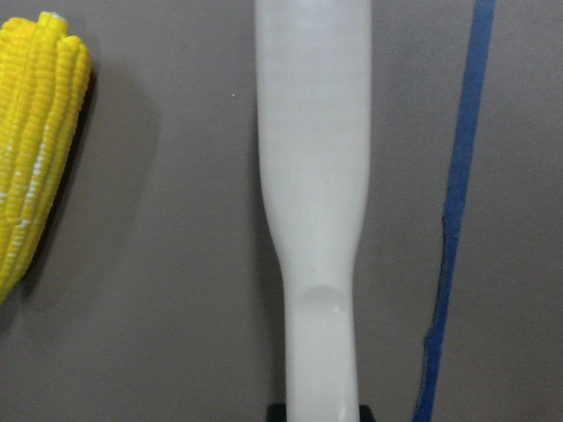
the surface at (364, 134) distance from lens (meters)	0.144
depth reading for the surface at (394, 239) (meters)	0.217
the surface at (70, 140)–the surface at (271, 221) distance (meters)	0.168
